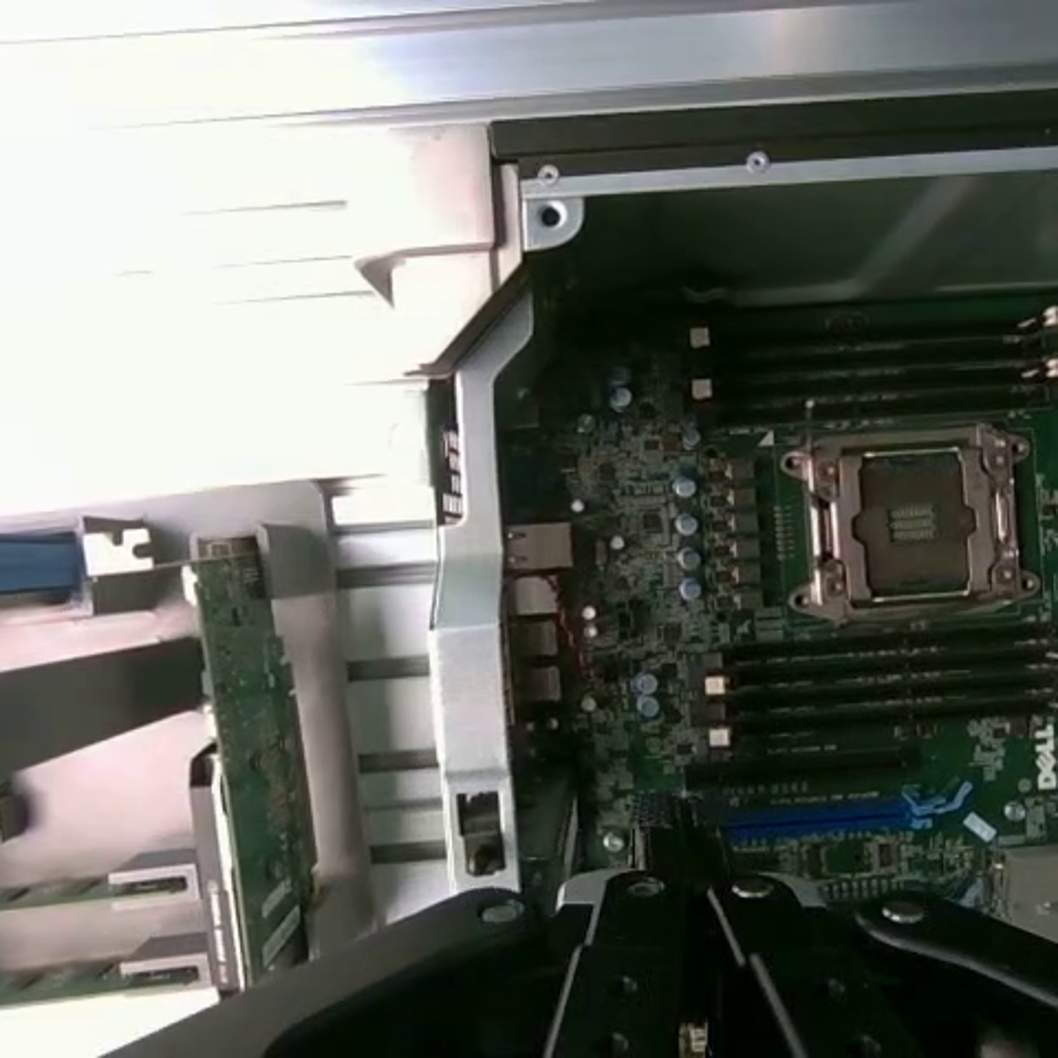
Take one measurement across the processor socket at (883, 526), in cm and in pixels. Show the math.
Real span: about 8.4 cm
Edge pixels: (811, 532), (1015, 516)
Span in pixels = sqrt((1015 - 811)^2 + (532 - 516)^2) = 205 px
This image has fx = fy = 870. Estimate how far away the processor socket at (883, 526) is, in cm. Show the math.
Depth = focal length * real span / span in pixels = 870 * 8.4 / 205 = 35.6 cm
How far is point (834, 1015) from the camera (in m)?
0.08
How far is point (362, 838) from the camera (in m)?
0.37
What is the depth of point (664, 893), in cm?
10.6
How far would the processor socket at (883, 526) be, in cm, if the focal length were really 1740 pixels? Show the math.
Depth = focal length * real span / span in pixels = 1740 * 8.4 / 205 = 71.3 cm
